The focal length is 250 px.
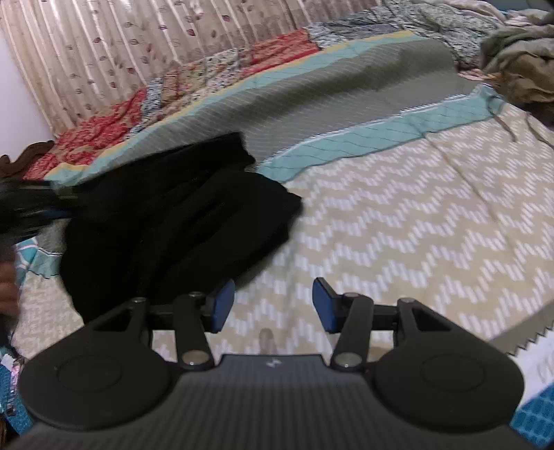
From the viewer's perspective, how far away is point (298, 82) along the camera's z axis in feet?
1.55

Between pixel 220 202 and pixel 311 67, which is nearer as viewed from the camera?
pixel 220 202

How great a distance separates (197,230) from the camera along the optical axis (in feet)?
0.91

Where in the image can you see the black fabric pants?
(173,222)

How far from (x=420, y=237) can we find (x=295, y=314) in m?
0.13

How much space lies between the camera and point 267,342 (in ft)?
0.67

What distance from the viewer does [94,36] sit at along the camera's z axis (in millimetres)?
819

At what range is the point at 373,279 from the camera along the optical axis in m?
0.20

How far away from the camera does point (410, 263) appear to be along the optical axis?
19.4 cm

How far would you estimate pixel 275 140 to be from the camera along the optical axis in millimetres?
457

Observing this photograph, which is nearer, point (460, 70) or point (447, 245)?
point (447, 245)

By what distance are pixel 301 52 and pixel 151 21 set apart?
83.9cm

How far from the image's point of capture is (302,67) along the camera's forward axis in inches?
19.73

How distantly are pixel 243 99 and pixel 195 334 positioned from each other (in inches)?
20.66

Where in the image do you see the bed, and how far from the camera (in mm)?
(398,215), 235 mm

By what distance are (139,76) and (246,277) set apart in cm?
124.4

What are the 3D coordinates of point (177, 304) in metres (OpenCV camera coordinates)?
(-0.034, 0.029, 0.086)

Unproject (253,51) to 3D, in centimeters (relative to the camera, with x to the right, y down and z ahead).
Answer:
(-6.1, -63.2, 80.2)

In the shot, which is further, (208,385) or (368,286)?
(368,286)
